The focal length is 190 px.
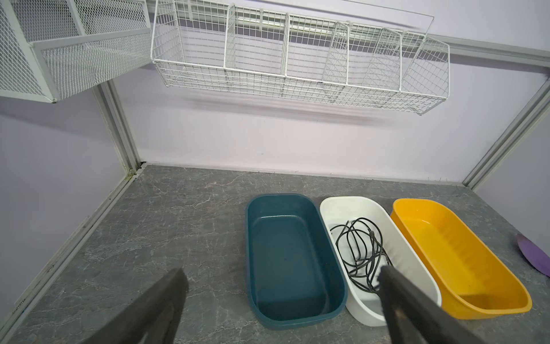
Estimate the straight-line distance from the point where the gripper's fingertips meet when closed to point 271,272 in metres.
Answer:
0.32

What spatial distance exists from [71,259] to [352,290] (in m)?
0.51

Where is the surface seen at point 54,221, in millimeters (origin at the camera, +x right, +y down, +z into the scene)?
(-458, 99, 394)

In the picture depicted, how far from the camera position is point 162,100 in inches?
20.75

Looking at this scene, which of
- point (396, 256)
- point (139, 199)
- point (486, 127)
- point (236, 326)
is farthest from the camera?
point (486, 127)

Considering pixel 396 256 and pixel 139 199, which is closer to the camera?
pixel 396 256

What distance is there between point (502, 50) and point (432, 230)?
1.467ft

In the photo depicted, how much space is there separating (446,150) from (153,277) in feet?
2.97

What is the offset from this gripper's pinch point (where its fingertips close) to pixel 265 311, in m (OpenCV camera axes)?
(-0.022, 0.177, 0.236)

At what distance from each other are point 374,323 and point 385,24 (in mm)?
575

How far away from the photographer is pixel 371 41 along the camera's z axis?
0.45 m

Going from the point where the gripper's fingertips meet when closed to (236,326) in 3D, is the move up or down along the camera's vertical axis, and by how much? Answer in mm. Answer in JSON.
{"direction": "down", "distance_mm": 188}

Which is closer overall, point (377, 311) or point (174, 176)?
point (377, 311)

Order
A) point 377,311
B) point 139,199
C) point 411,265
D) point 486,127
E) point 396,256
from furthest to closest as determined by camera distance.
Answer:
point 486,127 → point 139,199 → point 396,256 → point 411,265 → point 377,311

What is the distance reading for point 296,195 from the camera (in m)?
0.47

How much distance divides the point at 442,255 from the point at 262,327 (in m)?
0.45

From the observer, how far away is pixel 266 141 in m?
0.61

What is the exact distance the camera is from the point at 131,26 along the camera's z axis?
397 mm

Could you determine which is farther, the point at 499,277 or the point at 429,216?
the point at 429,216

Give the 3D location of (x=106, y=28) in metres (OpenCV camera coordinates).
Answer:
(-0.354, -0.270, 0.396)

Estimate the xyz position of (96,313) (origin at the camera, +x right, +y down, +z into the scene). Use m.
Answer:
(-0.290, 0.214, 0.307)

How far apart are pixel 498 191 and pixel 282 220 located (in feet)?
2.52

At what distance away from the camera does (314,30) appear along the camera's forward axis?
1.415 ft

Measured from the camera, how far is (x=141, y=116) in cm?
54.6

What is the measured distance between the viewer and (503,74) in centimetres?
53.3

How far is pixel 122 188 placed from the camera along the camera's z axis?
1.714 feet

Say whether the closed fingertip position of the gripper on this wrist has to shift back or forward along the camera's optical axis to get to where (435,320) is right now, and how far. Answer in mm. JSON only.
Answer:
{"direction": "back", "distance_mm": 31}
